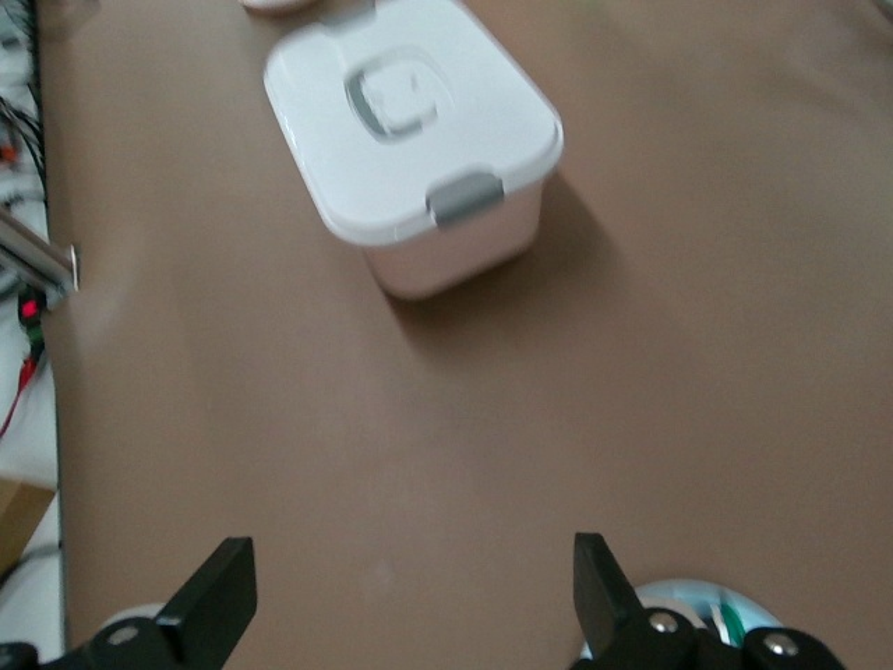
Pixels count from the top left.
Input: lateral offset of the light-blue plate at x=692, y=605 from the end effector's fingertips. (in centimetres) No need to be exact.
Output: Right by 20 cm.
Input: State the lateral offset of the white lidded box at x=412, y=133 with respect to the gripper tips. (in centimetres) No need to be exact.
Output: Left by 3 cm.
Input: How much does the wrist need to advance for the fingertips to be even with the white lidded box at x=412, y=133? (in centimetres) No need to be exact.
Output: Approximately 36 cm.
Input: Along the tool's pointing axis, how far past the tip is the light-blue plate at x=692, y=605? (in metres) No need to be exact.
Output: Approximately 0.24 m.
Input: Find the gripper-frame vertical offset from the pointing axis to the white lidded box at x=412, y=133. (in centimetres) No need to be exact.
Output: Up by 22 cm.
